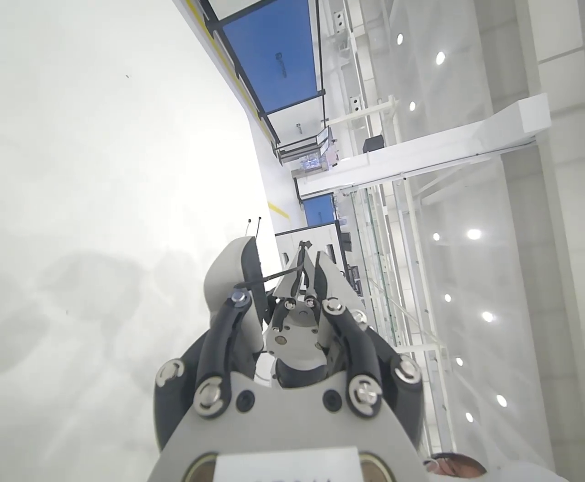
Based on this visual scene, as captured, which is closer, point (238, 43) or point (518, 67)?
point (238, 43)

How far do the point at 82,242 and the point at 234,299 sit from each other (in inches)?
5.16

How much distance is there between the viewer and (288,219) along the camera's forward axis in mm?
2634

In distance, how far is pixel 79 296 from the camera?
13.6 cm

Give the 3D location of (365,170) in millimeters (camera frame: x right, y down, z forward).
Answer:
(1177, -1189, 3100)

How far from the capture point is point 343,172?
10.441 ft

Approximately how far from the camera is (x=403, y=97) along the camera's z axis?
12.595 feet

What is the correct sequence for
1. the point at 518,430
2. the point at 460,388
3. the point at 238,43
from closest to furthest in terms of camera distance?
the point at 238,43, the point at 518,430, the point at 460,388

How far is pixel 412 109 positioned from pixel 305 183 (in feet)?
8.205

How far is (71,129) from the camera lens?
147mm

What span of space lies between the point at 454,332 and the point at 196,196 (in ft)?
15.509

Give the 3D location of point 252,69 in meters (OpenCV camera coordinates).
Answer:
(-0.331, -1.667, 1.896)

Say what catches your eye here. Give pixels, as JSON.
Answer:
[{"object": "zip tie", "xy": [269, 278]}]

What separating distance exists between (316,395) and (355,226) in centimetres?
451.3

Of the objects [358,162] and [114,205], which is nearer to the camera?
[114,205]

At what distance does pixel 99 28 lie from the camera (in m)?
0.180

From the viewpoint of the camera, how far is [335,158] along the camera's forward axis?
3.353 metres

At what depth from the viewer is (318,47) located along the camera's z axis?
6.198 ft
